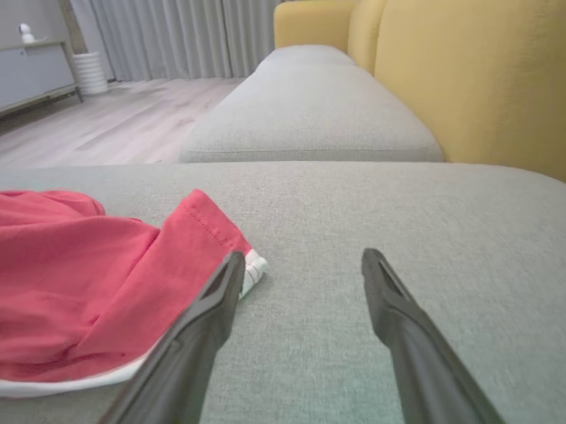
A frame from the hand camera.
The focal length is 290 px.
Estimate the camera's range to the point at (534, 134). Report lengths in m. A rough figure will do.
0.45
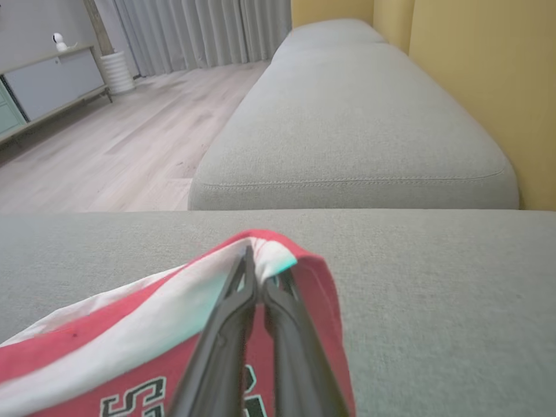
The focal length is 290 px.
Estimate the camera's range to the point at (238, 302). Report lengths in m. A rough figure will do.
0.07
